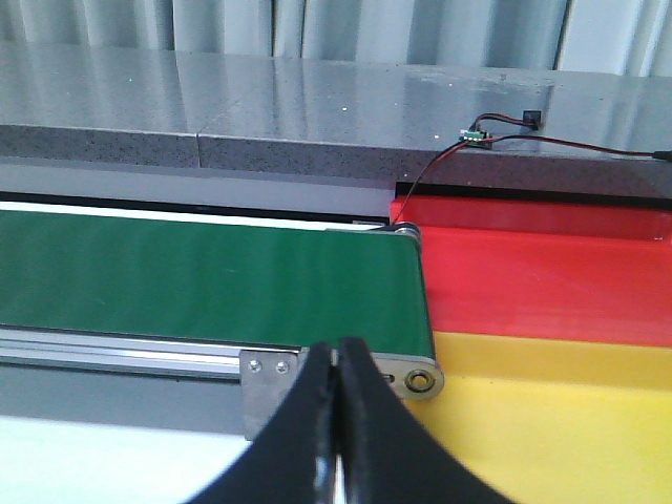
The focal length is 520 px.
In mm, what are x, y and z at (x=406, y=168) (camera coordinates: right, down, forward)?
(81, -77, 558)

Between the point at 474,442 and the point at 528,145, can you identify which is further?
the point at 528,145

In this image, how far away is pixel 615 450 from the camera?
1.042ft

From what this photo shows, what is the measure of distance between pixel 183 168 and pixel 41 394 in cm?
30.5

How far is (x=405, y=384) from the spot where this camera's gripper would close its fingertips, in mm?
183

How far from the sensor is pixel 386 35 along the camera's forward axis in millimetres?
1149

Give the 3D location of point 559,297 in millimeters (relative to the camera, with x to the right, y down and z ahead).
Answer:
(205, 52, 470)

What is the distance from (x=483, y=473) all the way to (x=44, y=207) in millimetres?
552

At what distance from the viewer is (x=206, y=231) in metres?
0.416

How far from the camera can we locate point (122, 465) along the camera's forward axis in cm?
30.1

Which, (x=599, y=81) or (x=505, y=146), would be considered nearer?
(x=505, y=146)

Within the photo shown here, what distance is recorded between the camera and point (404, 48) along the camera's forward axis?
1157 mm

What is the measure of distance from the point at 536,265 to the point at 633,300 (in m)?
0.090

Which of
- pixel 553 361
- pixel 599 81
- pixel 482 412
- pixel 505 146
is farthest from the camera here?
pixel 599 81

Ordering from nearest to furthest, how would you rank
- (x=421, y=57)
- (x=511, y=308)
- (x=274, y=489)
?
(x=274, y=489) < (x=511, y=308) < (x=421, y=57)

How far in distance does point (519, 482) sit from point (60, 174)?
57.3 cm

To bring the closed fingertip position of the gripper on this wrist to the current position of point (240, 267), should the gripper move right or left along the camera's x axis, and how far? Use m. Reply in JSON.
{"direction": "left", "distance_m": 0.068}

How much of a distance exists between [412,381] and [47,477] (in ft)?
0.693

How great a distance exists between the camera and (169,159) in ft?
1.900

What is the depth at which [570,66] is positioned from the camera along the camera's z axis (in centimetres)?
112.6

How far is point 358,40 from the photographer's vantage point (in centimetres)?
116.4

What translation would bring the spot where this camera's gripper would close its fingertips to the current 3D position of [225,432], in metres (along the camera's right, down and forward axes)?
(-0.070, 0.088, 0.209)

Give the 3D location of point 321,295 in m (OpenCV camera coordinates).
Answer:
(-0.007, 0.037, 0.340)

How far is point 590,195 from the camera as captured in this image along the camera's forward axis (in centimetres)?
56.9

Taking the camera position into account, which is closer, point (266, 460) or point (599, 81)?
point (266, 460)

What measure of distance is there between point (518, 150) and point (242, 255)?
332mm

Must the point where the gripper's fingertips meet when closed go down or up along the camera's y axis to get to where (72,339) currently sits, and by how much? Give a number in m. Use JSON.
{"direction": "down", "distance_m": 0.025}
